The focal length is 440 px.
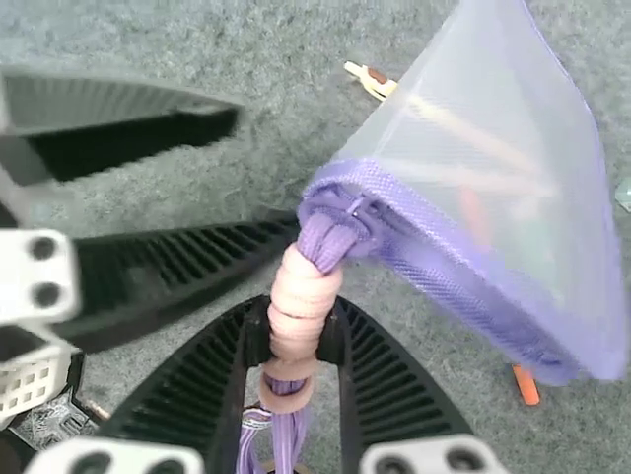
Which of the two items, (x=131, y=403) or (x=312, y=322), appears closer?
(x=131, y=403)

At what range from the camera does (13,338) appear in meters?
0.100

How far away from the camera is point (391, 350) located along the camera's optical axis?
4.02 inches

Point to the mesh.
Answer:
(493, 188)

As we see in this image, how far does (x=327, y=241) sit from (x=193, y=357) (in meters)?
0.040

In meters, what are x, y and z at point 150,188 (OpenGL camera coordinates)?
(-0.113, 0.032, -0.288)

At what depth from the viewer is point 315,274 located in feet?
0.350

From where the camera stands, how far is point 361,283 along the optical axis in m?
0.284

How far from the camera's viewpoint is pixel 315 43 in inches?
11.61

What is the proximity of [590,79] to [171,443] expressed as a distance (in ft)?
1.078

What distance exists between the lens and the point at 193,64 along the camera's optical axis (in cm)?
29.4

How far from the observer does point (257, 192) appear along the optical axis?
288mm

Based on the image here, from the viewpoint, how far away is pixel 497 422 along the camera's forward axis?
0.279 meters

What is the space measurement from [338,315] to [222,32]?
251 mm

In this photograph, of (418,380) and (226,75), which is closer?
(418,380)

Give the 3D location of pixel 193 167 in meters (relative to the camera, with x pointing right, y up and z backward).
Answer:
(-0.085, 0.046, -0.289)

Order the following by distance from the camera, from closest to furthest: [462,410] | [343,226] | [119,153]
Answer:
[343,226] < [119,153] < [462,410]

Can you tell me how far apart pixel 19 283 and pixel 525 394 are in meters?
0.276
